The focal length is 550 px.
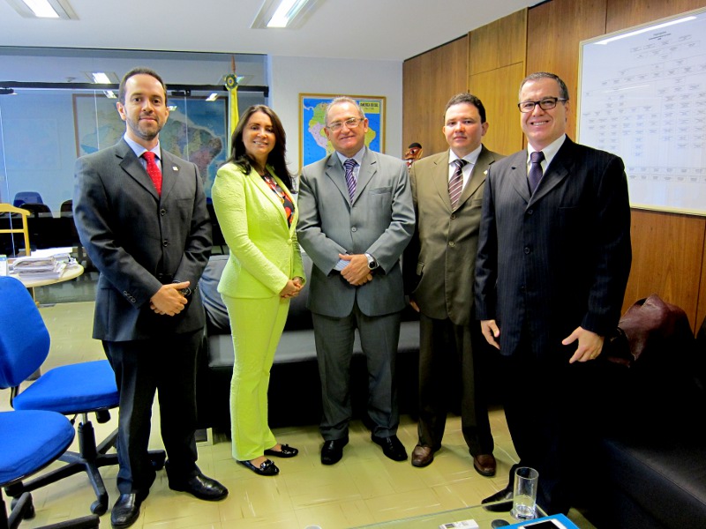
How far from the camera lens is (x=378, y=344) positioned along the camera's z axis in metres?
2.65

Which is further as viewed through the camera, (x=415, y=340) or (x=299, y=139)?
(x=299, y=139)

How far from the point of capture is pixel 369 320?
2625 mm

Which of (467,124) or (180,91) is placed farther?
(180,91)

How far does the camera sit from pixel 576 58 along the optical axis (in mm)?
3686

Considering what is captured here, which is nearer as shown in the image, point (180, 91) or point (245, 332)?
point (245, 332)

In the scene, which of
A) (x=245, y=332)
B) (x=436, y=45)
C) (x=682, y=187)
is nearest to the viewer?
(x=245, y=332)

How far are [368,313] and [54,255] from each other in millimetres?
2447

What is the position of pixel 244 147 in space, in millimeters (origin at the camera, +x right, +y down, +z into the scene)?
(-484, -519, 2457)

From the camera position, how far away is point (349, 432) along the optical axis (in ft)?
9.80

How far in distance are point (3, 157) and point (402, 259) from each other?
5.43 metres

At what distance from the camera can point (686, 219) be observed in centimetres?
287

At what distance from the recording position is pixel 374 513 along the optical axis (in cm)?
228

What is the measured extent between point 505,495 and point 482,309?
78 cm

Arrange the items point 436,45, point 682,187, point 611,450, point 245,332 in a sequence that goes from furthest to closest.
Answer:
1. point 436,45
2. point 682,187
3. point 245,332
4. point 611,450

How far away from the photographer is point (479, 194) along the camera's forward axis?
8.01ft

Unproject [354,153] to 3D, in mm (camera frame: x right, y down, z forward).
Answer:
(6, -520, 2602)

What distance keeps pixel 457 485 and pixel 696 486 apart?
1.00 metres

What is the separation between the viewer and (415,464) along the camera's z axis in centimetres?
262

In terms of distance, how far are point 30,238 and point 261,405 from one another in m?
4.91

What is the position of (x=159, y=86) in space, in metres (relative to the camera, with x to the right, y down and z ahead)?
(-0.75, -0.69, 2.15)

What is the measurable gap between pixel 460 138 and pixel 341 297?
2.94 ft

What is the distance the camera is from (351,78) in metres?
6.46
